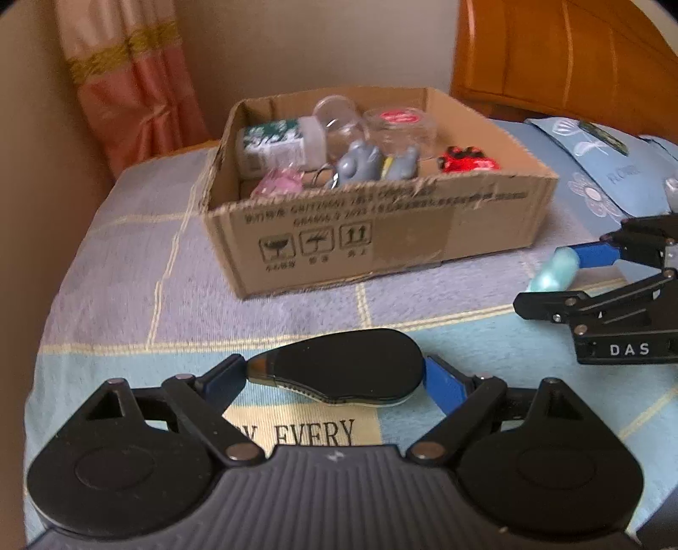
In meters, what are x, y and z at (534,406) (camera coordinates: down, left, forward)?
(0.035, -0.056, 0.071)

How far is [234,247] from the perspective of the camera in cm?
17.8

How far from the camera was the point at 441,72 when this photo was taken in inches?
30.09

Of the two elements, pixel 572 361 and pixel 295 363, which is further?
pixel 572 361

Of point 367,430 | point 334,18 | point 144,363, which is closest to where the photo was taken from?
point 367,430

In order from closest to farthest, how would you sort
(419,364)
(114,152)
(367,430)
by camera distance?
(419,364) < (367,430) < (114,152)

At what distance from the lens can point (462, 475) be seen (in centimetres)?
5.0

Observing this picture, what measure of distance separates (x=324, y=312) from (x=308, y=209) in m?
0.073

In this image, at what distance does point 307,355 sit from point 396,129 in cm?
25.3

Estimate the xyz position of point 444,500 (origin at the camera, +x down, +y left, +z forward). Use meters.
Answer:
(0.039, -0.020, 0.044)

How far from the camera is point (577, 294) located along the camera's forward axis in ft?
0.439

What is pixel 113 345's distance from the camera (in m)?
0.191

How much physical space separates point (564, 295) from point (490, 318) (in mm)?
66

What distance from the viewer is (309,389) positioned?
0.132 meters

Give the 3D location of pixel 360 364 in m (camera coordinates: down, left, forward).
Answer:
(0.037, -0.012, 0.139)

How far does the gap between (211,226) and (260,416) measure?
0.110 m

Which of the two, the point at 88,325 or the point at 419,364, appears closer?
the point at 419,364

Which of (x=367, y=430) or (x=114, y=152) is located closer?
(x=367, y=430)

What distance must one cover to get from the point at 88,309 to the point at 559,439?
0.995 ft

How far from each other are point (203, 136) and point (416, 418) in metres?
0.749

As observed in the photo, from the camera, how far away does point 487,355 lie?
0.185 metres

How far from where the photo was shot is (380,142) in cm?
30.2

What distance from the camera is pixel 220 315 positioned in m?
0.209
